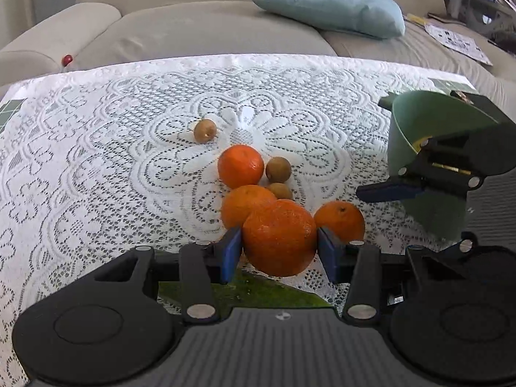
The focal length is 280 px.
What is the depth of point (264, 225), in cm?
14.9
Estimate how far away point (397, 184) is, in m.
0.183
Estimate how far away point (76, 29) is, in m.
0.620
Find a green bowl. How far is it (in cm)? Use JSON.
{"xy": [420, 114], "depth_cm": 30.2}
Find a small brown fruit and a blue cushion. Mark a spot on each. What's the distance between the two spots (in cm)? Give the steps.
Small brown fruit: at (277, 172), depth ~ 26.2 cm
Blue cushion: at (328, 6), depth ~ 67.7 cm
Offset in the image plane ~ 47.9 cm
Depth offset = 67.7 - 26.2 = 41.5 cm
Total distance = sqrt(offset in the image plane**2 + depth offset**2) = sqrt(47.9**2 + 41.5**2) = 63.4 cm
